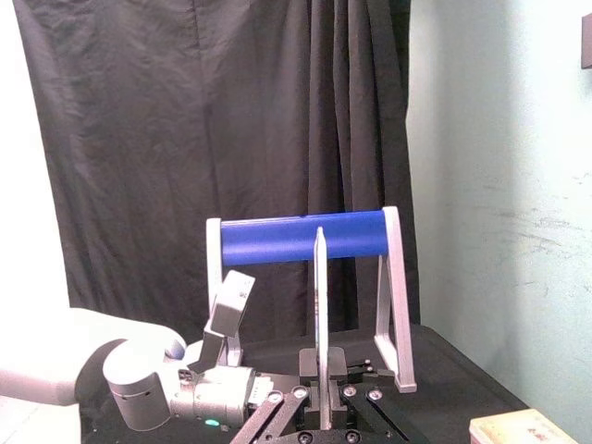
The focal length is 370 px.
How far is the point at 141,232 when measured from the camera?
133.4 centimetres

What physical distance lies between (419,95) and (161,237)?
40.93 inches

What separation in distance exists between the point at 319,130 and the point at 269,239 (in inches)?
22.71

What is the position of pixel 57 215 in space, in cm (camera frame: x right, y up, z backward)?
(-93.5, 4.6, -139.6)

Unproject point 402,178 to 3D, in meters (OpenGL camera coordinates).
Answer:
(0.253, 0.123, -0.894)

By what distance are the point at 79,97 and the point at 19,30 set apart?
325mm

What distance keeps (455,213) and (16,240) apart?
151.0cm

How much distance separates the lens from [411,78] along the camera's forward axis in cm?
129.9

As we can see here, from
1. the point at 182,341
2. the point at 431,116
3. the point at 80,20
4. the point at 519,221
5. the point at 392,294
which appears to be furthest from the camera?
the point at 80,20

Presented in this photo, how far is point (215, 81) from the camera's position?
3.937 feet

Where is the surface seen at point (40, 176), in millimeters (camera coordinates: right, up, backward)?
(-981, 196, -1365)

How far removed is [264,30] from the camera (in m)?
1.155

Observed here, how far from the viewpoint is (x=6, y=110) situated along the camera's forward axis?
1.287 meters

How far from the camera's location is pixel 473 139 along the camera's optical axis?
982mm

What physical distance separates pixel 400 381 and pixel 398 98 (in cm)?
64.8

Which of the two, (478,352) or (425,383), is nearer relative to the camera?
(425,383)

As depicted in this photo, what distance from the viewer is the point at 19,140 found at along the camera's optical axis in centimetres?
131.5

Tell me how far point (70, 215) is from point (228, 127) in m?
0.722

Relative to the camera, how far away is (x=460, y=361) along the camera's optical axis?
623 millimetres

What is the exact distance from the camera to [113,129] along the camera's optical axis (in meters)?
1.300

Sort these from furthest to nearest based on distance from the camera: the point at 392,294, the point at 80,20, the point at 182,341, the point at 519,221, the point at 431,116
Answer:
the point at 80,20, the point at 431,116, the point at 519,221, the point at 392,294, the point at 182,341

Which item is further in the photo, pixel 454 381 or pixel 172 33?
pixel 172 33

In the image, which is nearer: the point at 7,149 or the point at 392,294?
the point at 392,294
